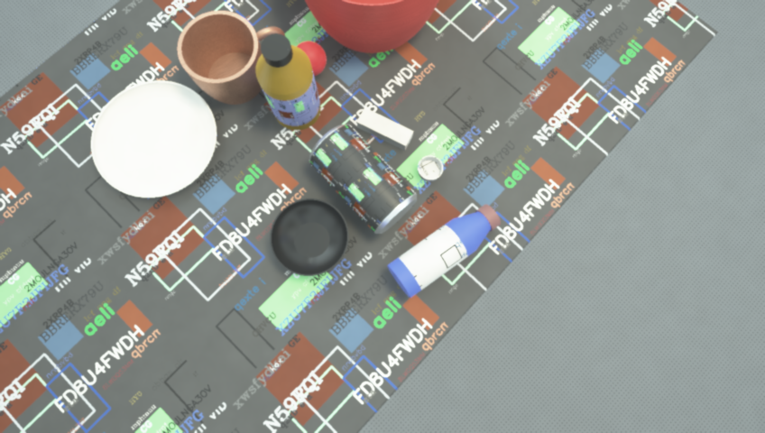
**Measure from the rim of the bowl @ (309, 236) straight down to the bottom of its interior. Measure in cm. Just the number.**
2.2

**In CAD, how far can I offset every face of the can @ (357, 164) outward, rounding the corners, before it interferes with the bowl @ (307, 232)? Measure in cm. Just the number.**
1.3

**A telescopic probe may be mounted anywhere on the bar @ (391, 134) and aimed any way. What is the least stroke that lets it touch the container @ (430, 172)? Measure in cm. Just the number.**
2.5

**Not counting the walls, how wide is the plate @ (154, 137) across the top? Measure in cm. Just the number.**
14.7

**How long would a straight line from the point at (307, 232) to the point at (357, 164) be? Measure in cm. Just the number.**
11.0

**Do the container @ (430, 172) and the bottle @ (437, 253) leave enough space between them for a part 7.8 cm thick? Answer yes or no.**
No.

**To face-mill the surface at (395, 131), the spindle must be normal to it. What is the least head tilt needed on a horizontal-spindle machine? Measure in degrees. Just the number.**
90

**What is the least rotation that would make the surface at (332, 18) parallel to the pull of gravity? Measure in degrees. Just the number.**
4

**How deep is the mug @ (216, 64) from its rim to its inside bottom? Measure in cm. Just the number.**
7.1

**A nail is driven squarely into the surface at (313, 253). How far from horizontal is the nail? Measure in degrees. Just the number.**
88

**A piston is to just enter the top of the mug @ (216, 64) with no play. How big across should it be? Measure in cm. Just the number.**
8.2

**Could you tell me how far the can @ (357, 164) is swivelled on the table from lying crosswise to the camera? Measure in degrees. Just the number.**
47

